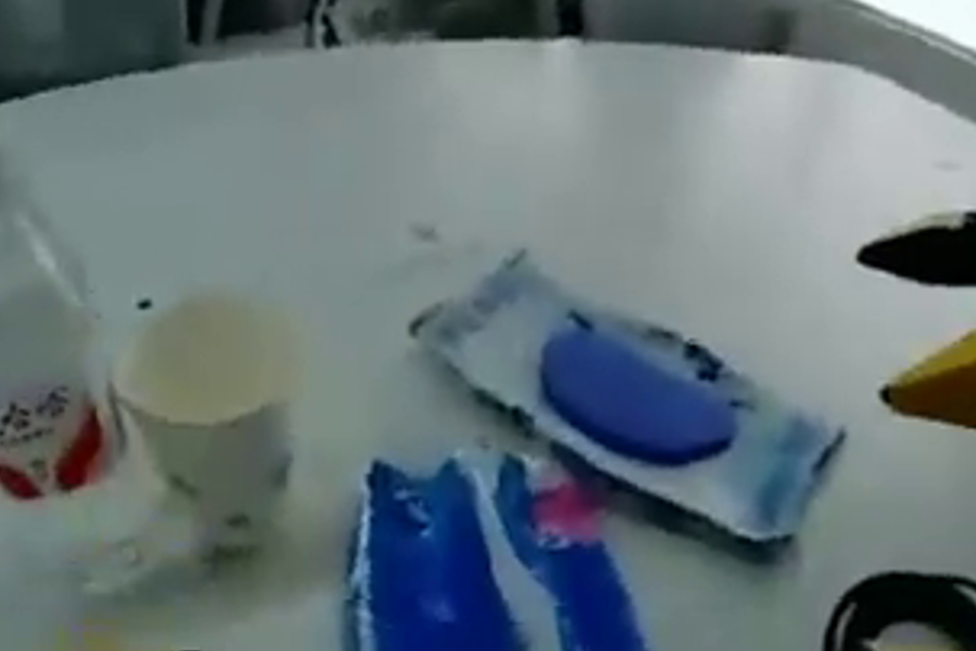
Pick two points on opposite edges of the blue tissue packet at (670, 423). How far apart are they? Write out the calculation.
Real span ≈ 20.9 cm
Edge pixels: (459, 300), (809, 505)
Span in the image = sqrt((809 - 459)^2 + (505 - 300)^2) = 406 px
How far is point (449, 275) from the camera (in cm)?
42.4
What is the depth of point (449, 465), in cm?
27.3
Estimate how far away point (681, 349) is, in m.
0.38
